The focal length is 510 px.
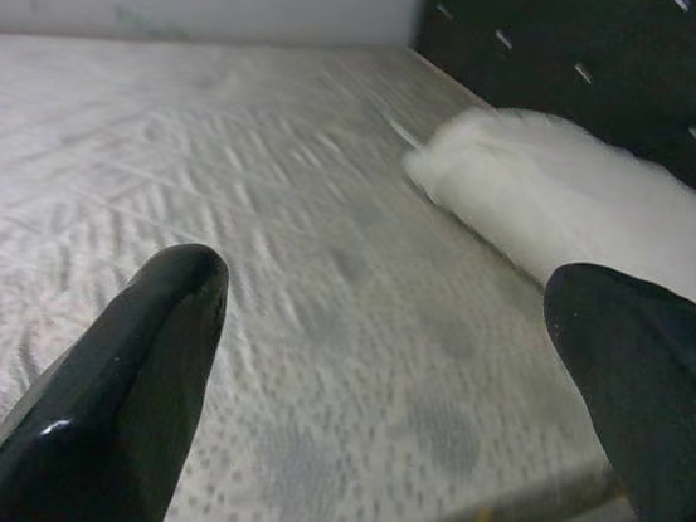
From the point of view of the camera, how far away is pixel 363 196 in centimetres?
87.7

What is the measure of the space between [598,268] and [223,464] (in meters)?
0.450

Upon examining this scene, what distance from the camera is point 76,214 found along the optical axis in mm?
730

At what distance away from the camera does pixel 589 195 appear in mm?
656

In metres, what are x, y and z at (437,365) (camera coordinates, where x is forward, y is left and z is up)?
(0.601, -0.105, -0.121)

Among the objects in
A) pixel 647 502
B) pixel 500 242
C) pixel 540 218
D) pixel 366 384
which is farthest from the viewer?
pixel 500 242

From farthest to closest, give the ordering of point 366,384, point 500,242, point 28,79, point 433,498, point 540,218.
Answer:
point 28,79 → point 500,242 → point 540,218 → point 366,384 → point 433,498

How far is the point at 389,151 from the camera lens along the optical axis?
1.032m

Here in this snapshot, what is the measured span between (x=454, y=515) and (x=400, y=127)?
2.800 ft

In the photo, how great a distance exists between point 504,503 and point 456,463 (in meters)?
0.054

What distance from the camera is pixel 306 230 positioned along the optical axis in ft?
2.537

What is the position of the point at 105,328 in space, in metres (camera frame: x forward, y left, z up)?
(0.071, 0.033, -0.009)

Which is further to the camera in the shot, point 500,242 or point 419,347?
point 500,242

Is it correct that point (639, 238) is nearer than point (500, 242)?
Yes

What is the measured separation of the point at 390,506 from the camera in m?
0.465

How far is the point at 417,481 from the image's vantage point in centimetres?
48.7

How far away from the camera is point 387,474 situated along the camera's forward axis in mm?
487

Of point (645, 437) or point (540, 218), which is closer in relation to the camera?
point (645, 437)

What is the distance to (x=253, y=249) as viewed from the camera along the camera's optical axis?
0.719m

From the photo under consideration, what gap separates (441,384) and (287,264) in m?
0.260

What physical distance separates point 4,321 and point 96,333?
602 mm

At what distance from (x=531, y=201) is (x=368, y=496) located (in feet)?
1.398

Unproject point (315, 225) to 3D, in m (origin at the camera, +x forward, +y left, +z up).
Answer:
(0.789, 0.048, 0.054)
